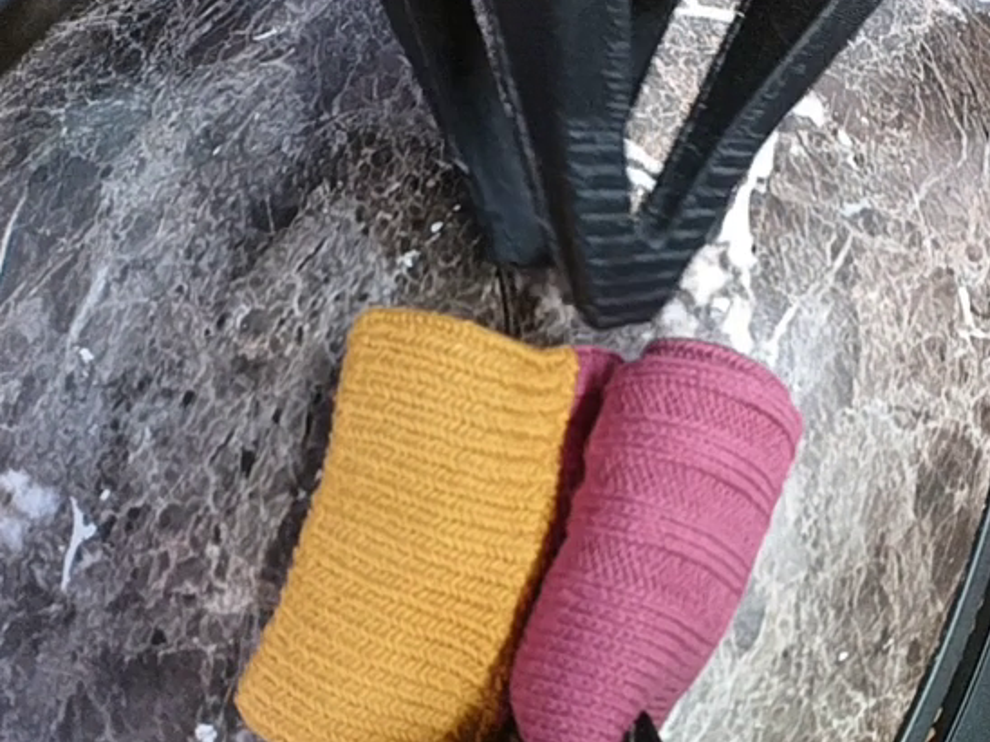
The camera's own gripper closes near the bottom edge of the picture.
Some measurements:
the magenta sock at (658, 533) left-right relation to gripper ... Right.
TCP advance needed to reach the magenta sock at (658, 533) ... 0.9cm.
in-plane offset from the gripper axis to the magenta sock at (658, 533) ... 1.1cm right, 3.4cm up.
